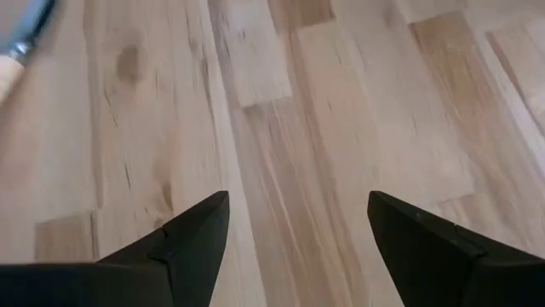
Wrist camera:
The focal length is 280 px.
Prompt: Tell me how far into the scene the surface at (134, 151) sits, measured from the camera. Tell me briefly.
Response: About 18.0cm.

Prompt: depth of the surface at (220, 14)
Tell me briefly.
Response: Approximately 20.6cm.

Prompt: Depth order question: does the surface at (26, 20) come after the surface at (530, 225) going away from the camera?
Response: yes

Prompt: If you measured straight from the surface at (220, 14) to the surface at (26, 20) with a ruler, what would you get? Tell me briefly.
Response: Around 15.3cm.

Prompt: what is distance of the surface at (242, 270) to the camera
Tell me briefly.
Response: 15.2cm.

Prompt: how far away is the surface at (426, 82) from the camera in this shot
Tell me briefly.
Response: Depth: 17.4cm.

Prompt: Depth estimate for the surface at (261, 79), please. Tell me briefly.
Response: About 18.6cm.

